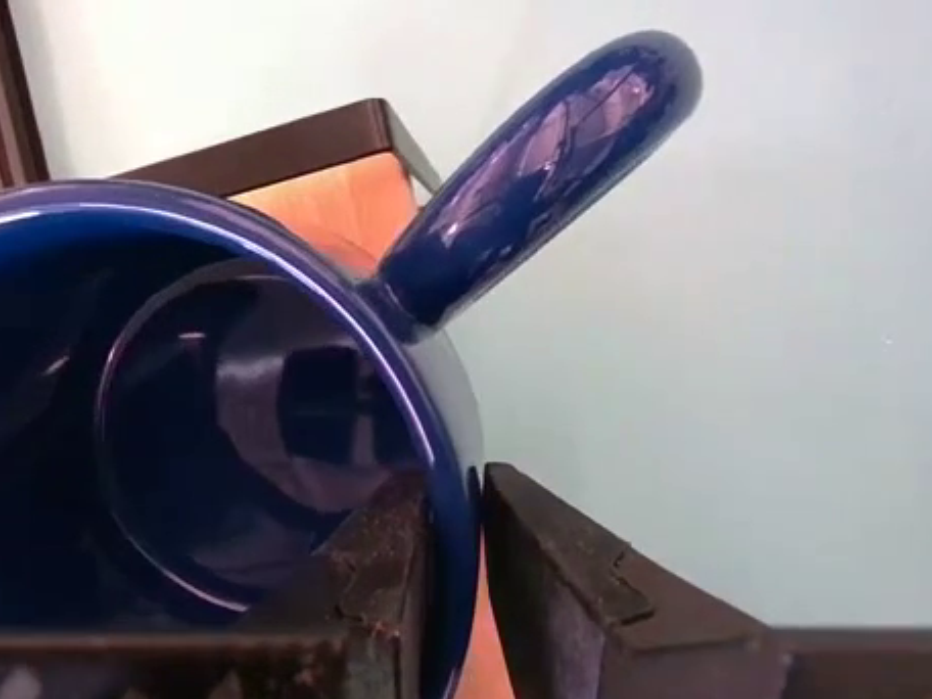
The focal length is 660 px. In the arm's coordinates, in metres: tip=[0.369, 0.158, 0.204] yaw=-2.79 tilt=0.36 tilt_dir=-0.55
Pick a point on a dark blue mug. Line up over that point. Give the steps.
Dark blue mug: pixel (127, 438)
Spot straight below the gripper: (457, 489)
Gap right in the picture ≈ -0.072 m
Gap up in the picture ≈ 0.004 m
Picture right, in the arm's axes = (cos(yaw), sin(yaw)) = (cos(-2.79), sin(-2.79)) = (-0.939, -0.344)
Picture up, in the arm's axes = (-sin(yaw), cos(yaw)) = (0.344, -0.939)
Move = gap right * picture right + gap up * picture up = -0.072 * (-0.939, -0.344) + 0.004 * (0.344, -0.939) = (0.069, 0.021) m
Goal = tip + move = (0.369, 0.158) + (0.069, 0.021) = (0.438, 0.179) m
Distance to move = sqrt(0.069^2 + 0.021^2) = 0.072 m
Already lined up (within 0.02 m)? 0.072 >= 0.02, so no
